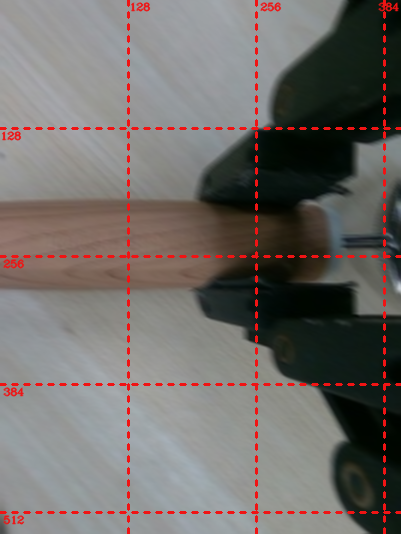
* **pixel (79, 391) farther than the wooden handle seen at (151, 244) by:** 3.0cm
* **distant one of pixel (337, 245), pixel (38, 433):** pixel (38, 433)
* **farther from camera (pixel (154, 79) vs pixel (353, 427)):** pixel (154, 79)
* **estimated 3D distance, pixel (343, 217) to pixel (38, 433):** 13.0cm
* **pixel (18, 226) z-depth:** 8.7cm
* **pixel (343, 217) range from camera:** 13.3cm
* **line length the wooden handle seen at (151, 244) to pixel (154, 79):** 7.5cm
